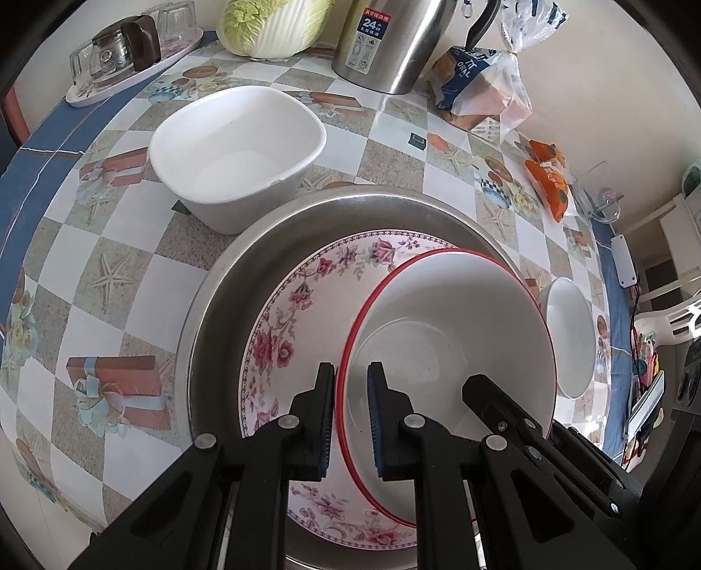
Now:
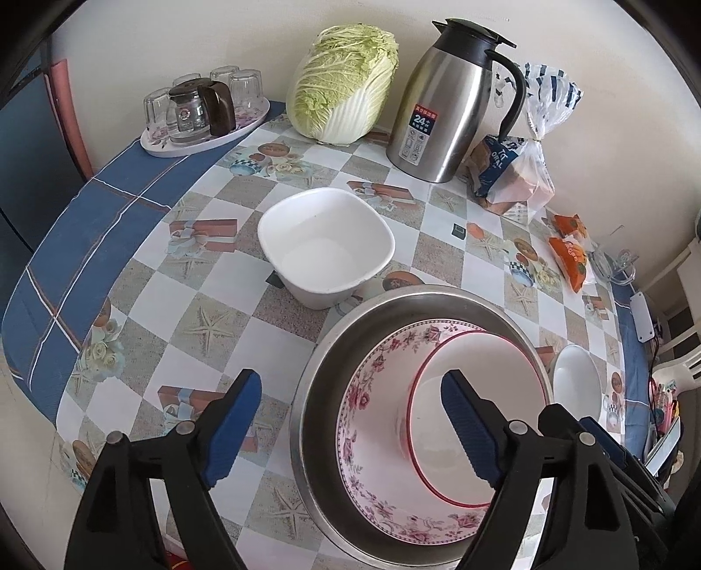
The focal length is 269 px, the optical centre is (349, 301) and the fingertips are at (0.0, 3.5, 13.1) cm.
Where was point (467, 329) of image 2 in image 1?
[434, 246]
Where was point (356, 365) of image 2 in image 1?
[264, 300]
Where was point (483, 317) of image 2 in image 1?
[454, 231]
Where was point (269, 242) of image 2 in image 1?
[163, 155]
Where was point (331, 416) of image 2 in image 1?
[233, 378]
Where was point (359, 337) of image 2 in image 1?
[272, 261]
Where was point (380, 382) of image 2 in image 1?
[304, 324]
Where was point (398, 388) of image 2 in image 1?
[334, 333]
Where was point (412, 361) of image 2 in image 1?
[354, 293]
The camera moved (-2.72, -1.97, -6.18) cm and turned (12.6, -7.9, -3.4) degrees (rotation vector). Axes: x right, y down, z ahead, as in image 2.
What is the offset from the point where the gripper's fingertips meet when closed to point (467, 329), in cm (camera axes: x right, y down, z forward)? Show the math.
Match in image 1: (434, 246)
Lens distortion: too large to triangulate
Estimated depth ≈ 20.9 cm
Right of the camera ≈ 9.9 cm
Down from the camera ≈ 2.4 cm
Offset = (right, down, depth) − fingertips = (9.9, 2.4, 20.9) − (0.0, 3.5, 13.1) = (9.9, -1.1, 7.8) cm
If I closed now, would that point be between the fingertips? no
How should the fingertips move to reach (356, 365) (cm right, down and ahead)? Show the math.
Match in image 1: (264, 300)
Lens distortion: small
Corrected for the turn = (264, 300) rotated by (-12.6, 7.9, 3.4) degrees = (301, 355)
Parallax in x = 301 − 356 = -55 px
Pixels from centre = 301 − 349 = -48 px
Depth = (focal length × move right − pixels from centre × move ahead) ÷ parallax = (269 × (-2.72) − (-48) × (-6.18)) ÷ (-55) = (-731.68 − 296.64) ÷ (-55) = -1028.32 ÷ (-55) = 18.7 cm
Right of the camera = (x − centre x) × depth ÷ focal length = (356 − 349) × 18.7 ÷ 269 = 0.5 cm
Down from the camera = (y − centre y) × depth ÷ focal length = (365 − 301) × 18.7 ÷ 269 = 4.4 cm
Offset = (right, down, depth) − fingertips = (0.5, 4.4, 18.7) − (0.0, 3.5, 13.1) = (0.5, 0.9, 5.6) cm
If I closed now, would that point be between the fingertips? no
